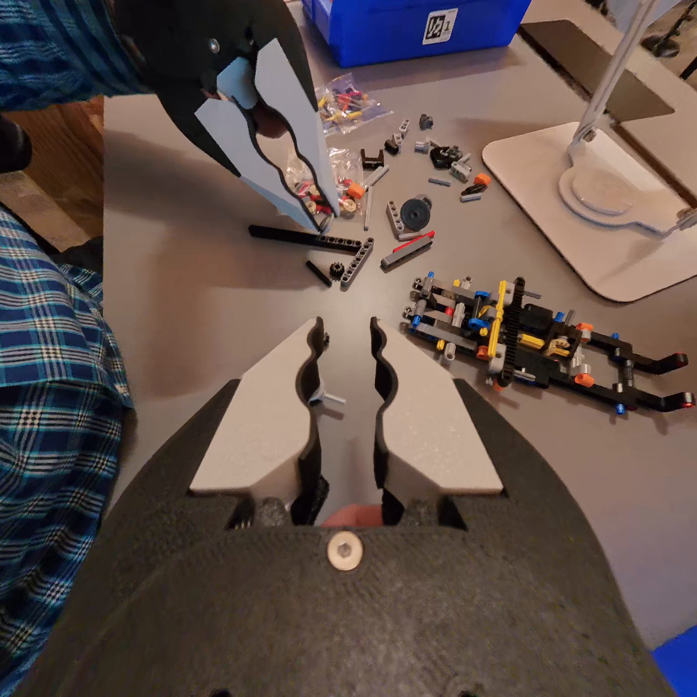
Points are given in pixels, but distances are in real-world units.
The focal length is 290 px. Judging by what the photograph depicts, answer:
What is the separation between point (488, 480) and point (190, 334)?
0.230 m

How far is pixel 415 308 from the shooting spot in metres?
0.231

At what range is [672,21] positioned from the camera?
2152 mm

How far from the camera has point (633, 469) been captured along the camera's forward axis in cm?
20.6

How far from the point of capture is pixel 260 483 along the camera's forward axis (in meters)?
0.064

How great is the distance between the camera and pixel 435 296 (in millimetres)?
243

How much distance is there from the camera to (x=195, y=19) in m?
0.161

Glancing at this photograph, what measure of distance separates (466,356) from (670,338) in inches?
7.14

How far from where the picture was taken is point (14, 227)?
0.613 feet

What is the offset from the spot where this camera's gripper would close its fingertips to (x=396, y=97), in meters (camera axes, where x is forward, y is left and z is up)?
(0.215, -0.060, 0.300)

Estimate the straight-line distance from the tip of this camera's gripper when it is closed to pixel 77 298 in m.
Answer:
0.199

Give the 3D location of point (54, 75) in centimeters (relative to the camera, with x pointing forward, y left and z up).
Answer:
(24.2, 24.3, 22.6)

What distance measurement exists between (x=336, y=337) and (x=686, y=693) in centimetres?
25.6

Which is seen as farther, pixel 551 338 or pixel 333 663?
pixel 551 338

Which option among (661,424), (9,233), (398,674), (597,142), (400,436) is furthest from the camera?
(597,142)

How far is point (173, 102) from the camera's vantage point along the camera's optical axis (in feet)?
0.586

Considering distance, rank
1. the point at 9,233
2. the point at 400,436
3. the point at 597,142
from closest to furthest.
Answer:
the point at 400,436 → the point at 9,233 → the point at 597,142

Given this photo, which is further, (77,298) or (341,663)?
(77,298)

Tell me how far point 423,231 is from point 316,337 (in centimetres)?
21.4

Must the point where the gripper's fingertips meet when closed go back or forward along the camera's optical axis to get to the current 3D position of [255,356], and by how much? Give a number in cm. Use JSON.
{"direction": "forward", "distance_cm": 7.2}

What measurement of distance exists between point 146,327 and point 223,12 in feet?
0.667

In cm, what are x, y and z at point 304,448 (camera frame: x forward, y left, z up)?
(7.1, 1.1, -2.4)

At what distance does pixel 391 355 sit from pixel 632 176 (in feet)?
1.355

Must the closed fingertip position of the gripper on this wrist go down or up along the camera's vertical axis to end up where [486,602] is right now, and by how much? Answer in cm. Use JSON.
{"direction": "down", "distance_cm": 5.3}

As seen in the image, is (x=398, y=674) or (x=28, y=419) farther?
(x=28, y=419)

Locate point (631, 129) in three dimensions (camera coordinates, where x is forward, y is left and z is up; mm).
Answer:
(365, -353, 274)

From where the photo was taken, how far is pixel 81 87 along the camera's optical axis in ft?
0.837
